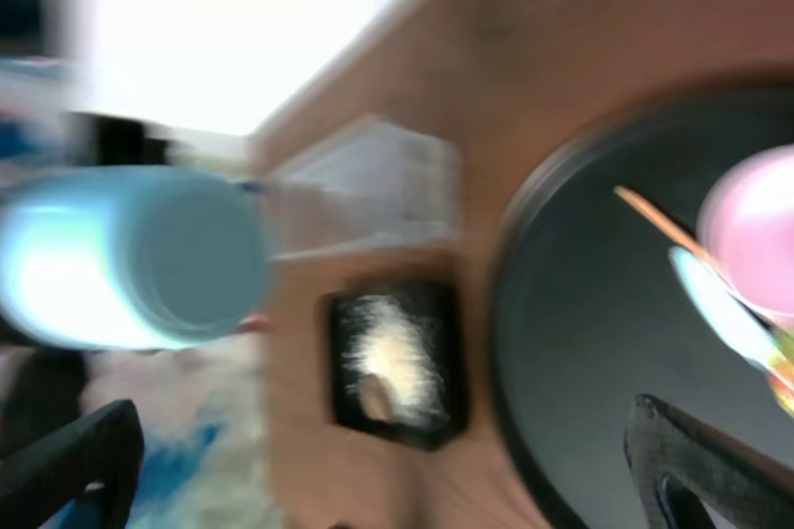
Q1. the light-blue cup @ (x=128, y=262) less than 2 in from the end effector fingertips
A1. no

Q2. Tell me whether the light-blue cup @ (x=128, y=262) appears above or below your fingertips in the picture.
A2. above

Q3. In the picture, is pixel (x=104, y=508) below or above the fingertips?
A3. below

